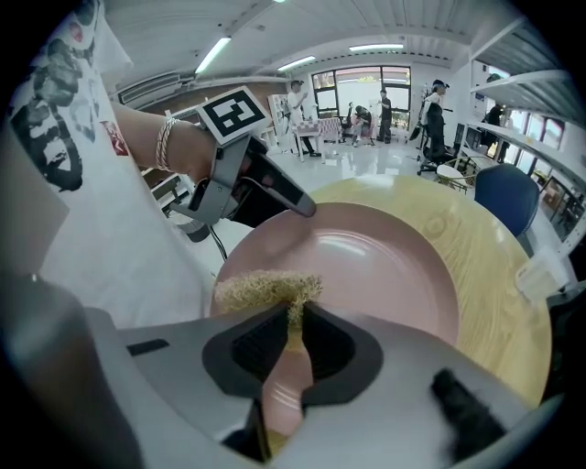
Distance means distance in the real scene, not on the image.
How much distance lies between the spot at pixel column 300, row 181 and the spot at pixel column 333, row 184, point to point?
Estimated: 1.99 m.
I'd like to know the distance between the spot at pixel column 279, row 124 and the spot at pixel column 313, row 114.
Around 3.27 m, point to point.
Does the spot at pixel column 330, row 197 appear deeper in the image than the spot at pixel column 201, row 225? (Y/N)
N
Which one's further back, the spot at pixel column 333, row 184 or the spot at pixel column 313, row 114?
The spot at pixel column 313, row 114 is more distant.
